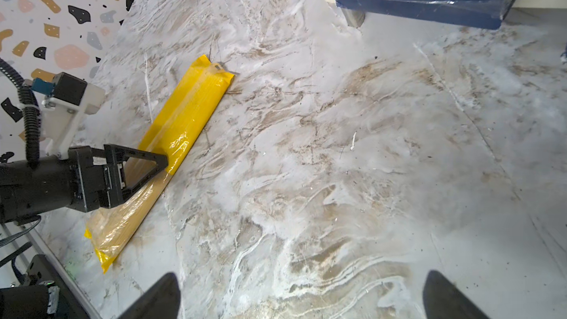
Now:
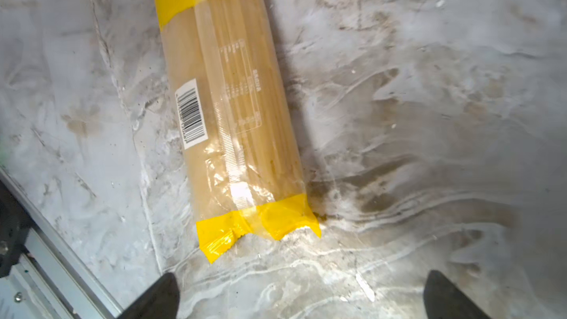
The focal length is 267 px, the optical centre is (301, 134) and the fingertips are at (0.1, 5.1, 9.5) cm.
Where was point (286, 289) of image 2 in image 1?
out of view
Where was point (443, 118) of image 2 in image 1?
[361, 212]
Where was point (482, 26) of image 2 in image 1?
[374, 158]
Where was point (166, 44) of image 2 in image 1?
[202, 179]
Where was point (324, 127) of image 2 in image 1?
[297, 224]
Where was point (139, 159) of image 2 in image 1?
[179, 260]
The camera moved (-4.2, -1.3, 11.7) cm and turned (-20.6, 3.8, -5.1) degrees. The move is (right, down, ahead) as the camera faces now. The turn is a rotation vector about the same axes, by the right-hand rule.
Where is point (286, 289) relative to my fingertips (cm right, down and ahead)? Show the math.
Same point in image 1: out of view, so can't triangulate
Depth by eye ≈ 17.9 cm
Right of the camera ≈ -1.0 cm
Down from the camera ≈ 9.7 cm
From the fingertips = (right, down, depth) - fingertips = (-1.0, 9.7, 17.9) - (0.1, 5.1, 9.5) = (-1.1, 4.6, 8.4) cm
Between the fingers? no
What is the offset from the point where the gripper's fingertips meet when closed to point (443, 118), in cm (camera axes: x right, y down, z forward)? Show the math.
Same point in image 1: (361, 212)
Lens distortion: small
Without the rotation = (361, 212) rotated by (20.6, -3.8, 5.1) degrees = (338, 118)
Parallax in x = 338 - 443 = -105 px
Pixels from centre = 338 - 301 = 37 px
Depth = (focal length * move right - pixels from centre * move ahead) / parallax = (267 * (-4.2) - 37 * 11.7) / (-105) = (-1121.4 - 432.9) / (-105) = -1554.3 / (-105) = 14.8 cm
Right of the camera = (x - centre x) * depth / focal length = (443 - 301) * 14.8 / 267 = 7.9 cm
Down from the camera = (y - centre y) * depth / focal length = (118 - 134) * 14.8 / 267 = -0.9 cm
From the fingertips = (right, down, depth) - fingertips = (7.9, -0.9, 14.8) - (0.1, 5.1, 9.5) = (7.8, -6.0, 5.3) cm
Between the fingers? no
